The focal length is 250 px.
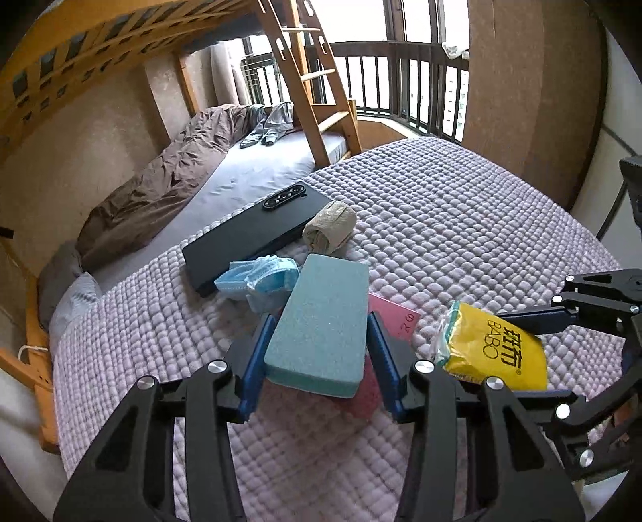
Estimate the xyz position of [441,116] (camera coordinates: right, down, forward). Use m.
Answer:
(0.804, -0.955, 1.256)

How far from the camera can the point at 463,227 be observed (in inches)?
8.19

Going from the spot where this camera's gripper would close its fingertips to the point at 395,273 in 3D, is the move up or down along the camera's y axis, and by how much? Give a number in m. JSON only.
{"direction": "up", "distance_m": 0.027}

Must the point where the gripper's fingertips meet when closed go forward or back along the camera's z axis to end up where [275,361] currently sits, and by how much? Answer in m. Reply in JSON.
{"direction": "back", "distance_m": 0.045}

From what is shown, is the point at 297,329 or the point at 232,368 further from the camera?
the point at 297,329

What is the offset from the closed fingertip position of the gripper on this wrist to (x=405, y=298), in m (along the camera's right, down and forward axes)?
(0.063, -0.010, 0.040)

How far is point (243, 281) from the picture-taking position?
15.3 centimetres

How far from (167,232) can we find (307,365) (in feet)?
3.785

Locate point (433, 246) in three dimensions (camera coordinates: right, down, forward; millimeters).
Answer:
(100, -14, 198)

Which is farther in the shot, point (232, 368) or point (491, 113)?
point (491, 113)

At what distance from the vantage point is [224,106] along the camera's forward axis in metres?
1.626

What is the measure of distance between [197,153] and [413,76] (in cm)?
158.8

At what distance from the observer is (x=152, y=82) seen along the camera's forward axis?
4.072 feet

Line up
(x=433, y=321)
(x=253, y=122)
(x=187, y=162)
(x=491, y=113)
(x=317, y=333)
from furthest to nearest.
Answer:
(x=253, y=122) → (x=187, y=162) → (x=491, y=113) → (x=433, y=321) → (x=317, y=333)

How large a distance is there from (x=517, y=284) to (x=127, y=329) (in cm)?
35.8

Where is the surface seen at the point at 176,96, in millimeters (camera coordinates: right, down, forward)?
(-1232, -1455, 1519)

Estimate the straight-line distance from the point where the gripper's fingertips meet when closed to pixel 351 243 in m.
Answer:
0.100

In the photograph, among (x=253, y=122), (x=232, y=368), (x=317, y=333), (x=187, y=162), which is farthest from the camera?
(x=253, y=122)

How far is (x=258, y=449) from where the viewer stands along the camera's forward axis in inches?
4.51

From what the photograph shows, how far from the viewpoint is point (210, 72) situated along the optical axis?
1638 mm

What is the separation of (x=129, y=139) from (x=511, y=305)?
7.809 feet

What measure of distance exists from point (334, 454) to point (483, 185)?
32.0 cm

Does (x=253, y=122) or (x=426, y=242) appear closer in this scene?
(x=426, y=242)

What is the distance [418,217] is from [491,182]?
0.145m

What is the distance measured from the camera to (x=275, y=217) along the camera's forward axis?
229mm

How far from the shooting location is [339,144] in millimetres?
1273

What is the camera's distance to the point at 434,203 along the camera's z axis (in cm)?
23.6
